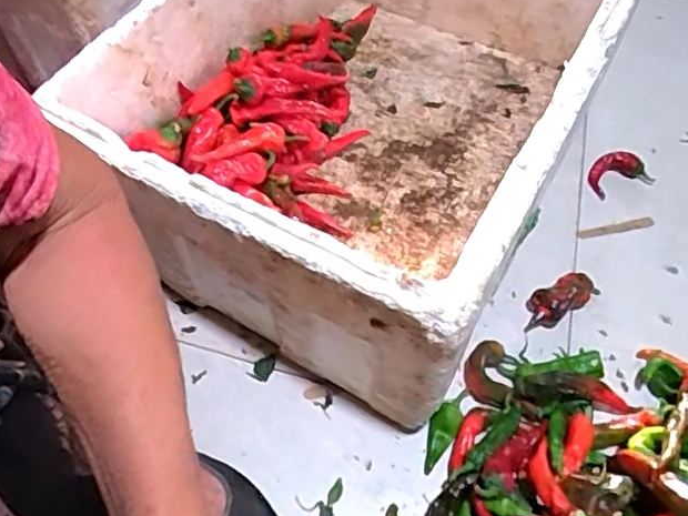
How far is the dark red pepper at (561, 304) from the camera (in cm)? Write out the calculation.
Endpoints: (524, 330), (593, 283)
Physical size ~ 9.3 cm
Size in pixels = sqrt((593 - 524)**2 + (330 - 283)**2) = 83 px
Focal length ~ 620 px
Depth = focal length * physical size / size in pixels = 620 * 9.3 / 83 = 69.5 cm
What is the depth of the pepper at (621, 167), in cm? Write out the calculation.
Endpoints: (587, 182), (644, 163)
Physical size ~ 7.7 cm
Size in pixels = sqrt((644 - 587)**2 + (182 - 163)**2) = 60 px
Depth = focal length * physical size / size in pixels = 620 * 7.7 / 60 = 79.6 cm
